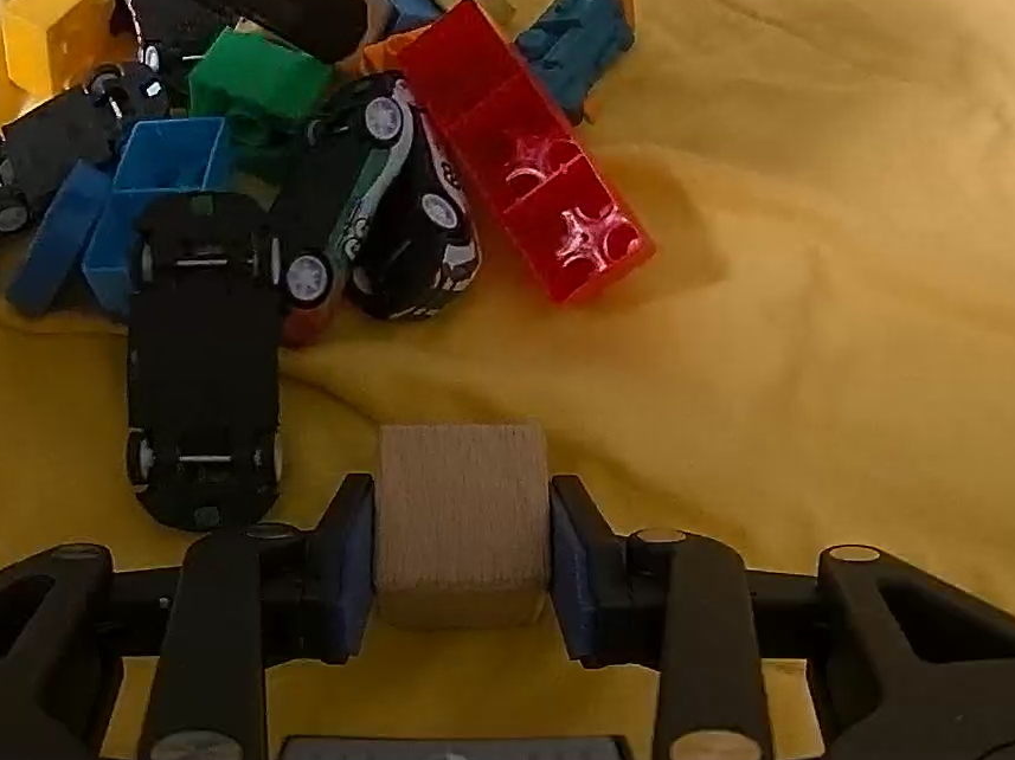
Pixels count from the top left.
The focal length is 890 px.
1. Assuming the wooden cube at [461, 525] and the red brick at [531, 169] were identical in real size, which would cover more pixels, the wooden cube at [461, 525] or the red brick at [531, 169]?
the wooden cube
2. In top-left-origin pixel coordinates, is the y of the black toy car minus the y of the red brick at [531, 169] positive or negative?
positive
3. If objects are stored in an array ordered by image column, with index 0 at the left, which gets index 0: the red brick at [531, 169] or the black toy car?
the black toy car
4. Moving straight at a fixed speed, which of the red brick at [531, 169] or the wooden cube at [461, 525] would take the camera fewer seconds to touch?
the wooden cube
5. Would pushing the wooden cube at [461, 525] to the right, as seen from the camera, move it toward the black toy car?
no
